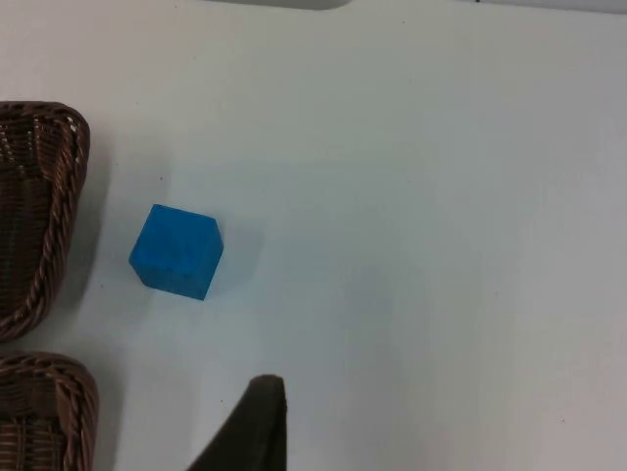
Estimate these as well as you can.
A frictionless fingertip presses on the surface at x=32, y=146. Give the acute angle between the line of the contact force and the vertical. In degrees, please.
roughly 68°
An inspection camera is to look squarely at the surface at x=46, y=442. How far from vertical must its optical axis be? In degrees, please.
roughly 6°
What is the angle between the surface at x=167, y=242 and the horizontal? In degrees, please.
roughly 1°
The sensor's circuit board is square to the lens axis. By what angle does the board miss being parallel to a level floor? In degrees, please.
roughly 29°
